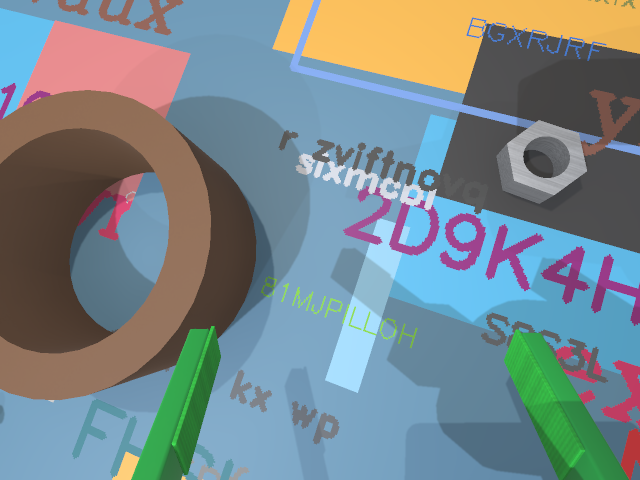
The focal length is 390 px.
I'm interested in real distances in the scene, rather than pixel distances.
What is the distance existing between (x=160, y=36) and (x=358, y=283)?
155mm

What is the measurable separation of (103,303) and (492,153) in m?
0.182

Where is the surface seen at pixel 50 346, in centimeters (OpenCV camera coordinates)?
(-9.3, 3.7, 13.4)

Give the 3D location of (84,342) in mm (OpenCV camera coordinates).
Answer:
(-90, 39, 148)

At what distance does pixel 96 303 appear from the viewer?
0.177 meters

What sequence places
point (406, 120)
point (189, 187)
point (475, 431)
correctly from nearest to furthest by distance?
point (189, 187)
point (475, 431)
point (406, 120)

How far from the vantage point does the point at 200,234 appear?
12.3 cm

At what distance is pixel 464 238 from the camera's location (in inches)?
6.23

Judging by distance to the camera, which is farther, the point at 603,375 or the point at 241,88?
the point at 241,88

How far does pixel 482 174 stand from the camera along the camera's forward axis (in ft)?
0.529

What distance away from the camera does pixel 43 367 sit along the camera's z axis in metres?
0.124

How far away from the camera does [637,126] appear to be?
0.155 metres

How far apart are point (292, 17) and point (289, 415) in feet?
0.585

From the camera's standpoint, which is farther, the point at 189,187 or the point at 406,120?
the point at 406,120

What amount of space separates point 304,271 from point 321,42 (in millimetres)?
106

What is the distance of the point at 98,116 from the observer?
135 millimetres

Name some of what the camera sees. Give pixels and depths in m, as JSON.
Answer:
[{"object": "nut", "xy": [554, 148], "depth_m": 0.151}]

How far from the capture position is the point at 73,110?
0.448 ft
